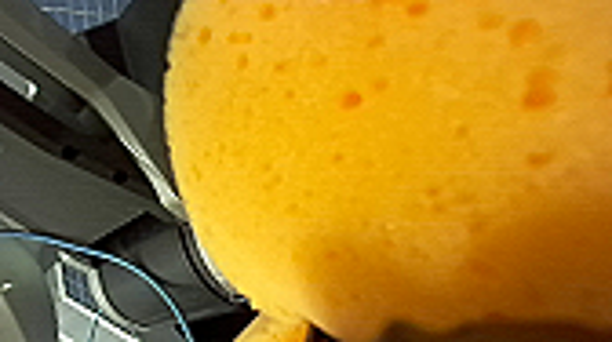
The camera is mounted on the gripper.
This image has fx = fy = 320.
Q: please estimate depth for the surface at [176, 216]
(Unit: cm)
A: Roughly 21.1 centimeters.
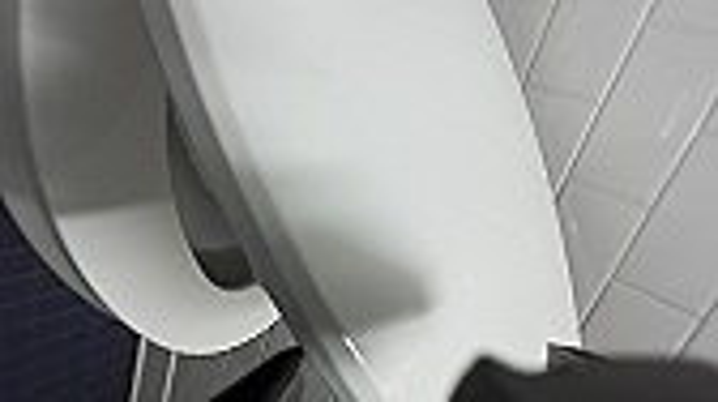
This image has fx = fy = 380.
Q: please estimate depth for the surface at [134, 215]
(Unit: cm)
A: Roughly 25.2 centimeters.
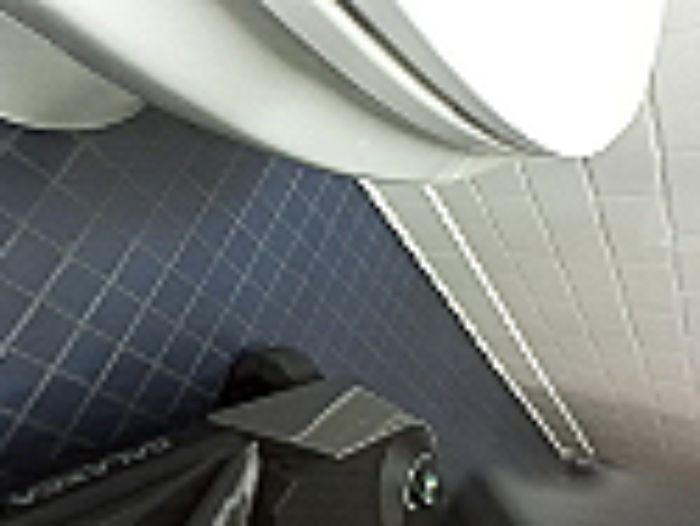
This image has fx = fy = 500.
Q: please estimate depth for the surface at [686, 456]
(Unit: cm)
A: Roughly 146.3 centimeters.
